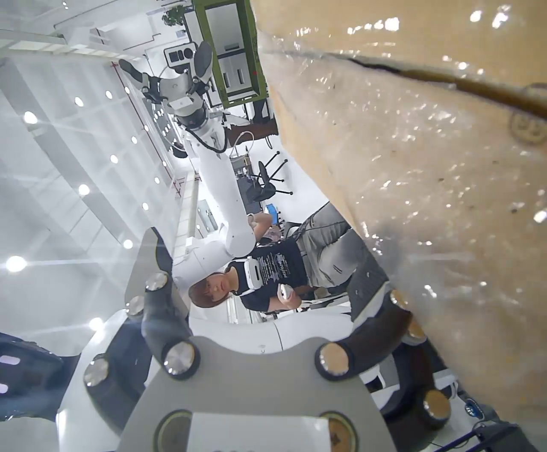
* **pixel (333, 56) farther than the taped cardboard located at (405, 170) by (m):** 0.02
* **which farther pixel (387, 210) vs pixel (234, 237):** pixel (234, 237)
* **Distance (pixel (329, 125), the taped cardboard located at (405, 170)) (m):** 0.06
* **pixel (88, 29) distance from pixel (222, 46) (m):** 5.19
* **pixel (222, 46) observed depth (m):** 1.42
